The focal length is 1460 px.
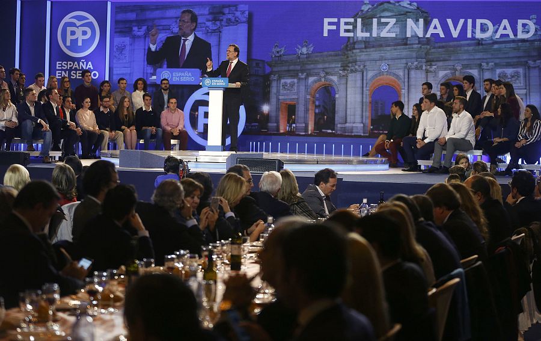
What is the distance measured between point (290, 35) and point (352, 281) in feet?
85.7

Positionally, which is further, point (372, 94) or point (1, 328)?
point (372, 94)

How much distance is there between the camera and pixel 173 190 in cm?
798

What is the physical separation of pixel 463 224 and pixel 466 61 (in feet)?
70.0

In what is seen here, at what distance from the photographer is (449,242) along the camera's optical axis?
22.6ft

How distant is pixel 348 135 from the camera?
30000 millimetres

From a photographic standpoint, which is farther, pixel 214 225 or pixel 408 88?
pixel 408 88

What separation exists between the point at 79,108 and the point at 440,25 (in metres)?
7.73

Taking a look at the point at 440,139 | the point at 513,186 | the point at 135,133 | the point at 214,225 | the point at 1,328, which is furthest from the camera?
the point at 135,133

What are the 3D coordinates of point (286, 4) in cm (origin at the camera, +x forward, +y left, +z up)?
(3008, -33, 343)

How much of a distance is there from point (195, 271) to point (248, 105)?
2494 centimetres

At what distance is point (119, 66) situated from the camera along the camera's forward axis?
30750 mm

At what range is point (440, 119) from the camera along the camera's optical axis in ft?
70.6

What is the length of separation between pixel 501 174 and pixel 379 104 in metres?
9.81

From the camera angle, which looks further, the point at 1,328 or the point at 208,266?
the point at 208,266

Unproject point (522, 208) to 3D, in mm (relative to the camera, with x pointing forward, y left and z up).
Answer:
(10703, -1853, -283)

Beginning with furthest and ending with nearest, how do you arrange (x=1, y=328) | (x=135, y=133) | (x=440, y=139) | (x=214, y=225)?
(x=135, y=133) > (x=440, y=139) > (x=214, y=225) > (x=1, y=328)

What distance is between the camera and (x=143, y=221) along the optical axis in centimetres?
802

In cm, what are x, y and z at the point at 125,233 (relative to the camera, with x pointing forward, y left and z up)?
(666, 66, -29)

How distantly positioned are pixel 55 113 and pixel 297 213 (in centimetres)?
1108

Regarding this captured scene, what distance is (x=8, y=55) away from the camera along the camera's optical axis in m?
30.6

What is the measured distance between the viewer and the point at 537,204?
421 inches

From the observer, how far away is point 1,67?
73.2ft
